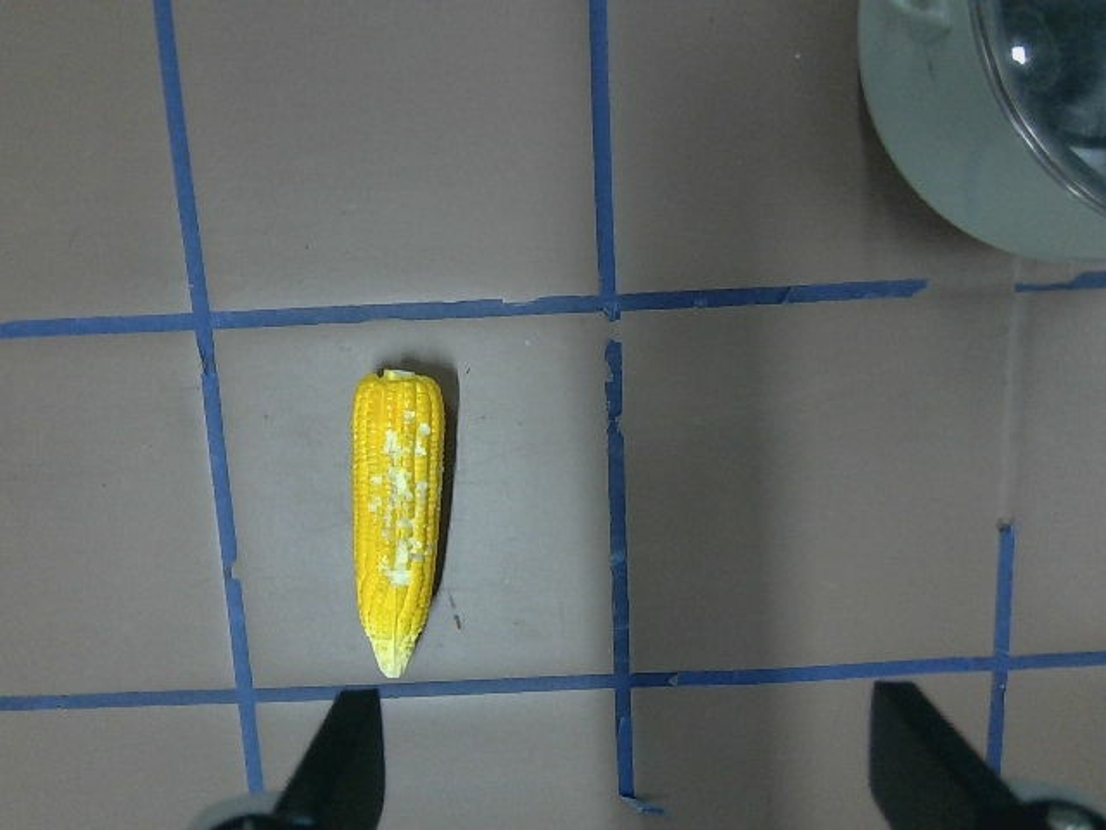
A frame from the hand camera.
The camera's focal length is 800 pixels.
width (the corn): 4.7 cm
the corn depth from viewpoint: 43.7 cm
approx. length of the corn: 18.4 cm
